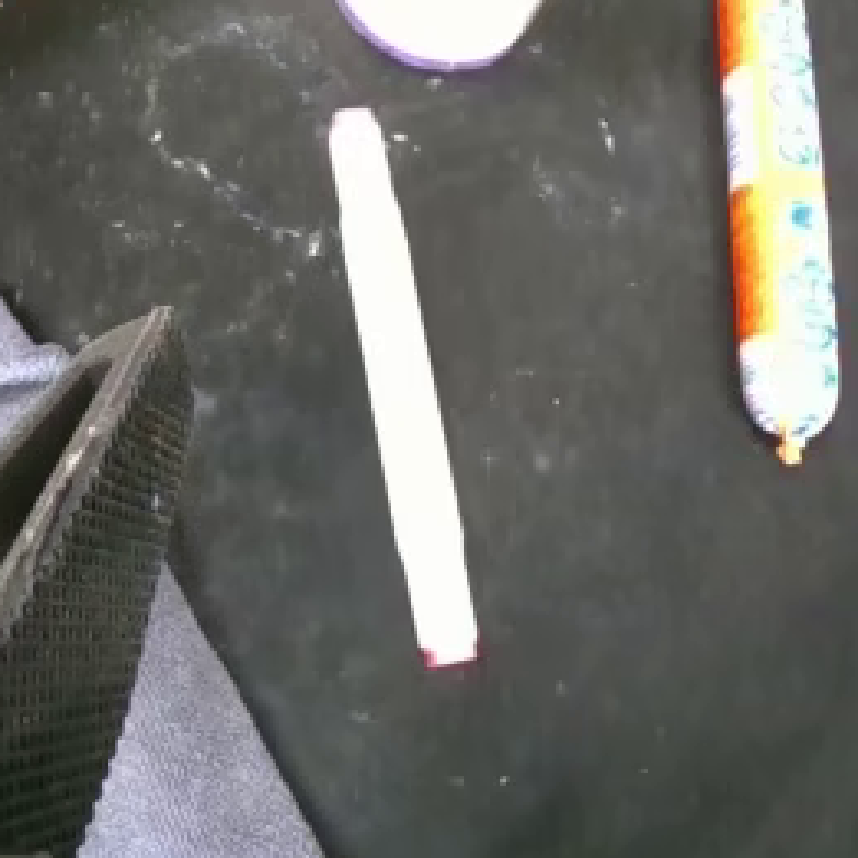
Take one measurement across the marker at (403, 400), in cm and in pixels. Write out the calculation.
Actual span ≈ 15.6 cm
Endpoints: (348, 109), (454, 664)
Span in pixels = sqrt((454 - 348)^2 + (664 - 109)^2) = 565 px
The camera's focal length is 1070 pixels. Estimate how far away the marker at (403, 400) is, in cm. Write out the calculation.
Distance = focal length * actual span / span in pixels = 1070 * 15.6 / 565 = 29.5 cm
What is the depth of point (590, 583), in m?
0.286
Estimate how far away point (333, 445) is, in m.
0.279
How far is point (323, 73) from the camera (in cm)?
31.2
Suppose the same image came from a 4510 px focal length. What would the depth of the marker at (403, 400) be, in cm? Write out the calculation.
Distance = focal length * actual span / span in pixels = 4510 * 15.6 / 565 = 124.5 cm
